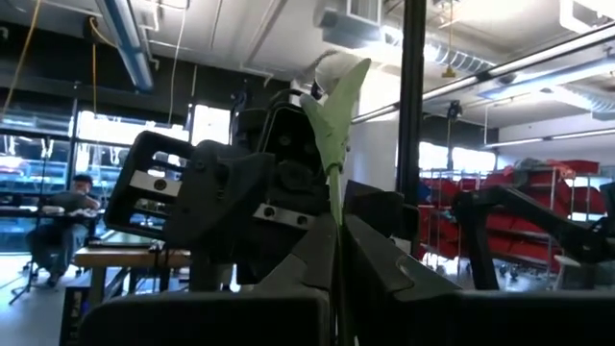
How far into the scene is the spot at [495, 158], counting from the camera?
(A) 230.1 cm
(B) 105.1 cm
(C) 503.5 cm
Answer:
C
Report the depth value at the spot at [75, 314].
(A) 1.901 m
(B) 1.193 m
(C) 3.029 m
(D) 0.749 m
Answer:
A
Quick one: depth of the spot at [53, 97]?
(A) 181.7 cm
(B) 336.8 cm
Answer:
B
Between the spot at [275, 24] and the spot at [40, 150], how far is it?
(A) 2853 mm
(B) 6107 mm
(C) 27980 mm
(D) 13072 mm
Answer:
A
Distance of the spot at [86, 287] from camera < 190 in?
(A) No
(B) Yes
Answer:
B
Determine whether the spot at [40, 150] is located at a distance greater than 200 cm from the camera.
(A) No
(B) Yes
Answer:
B
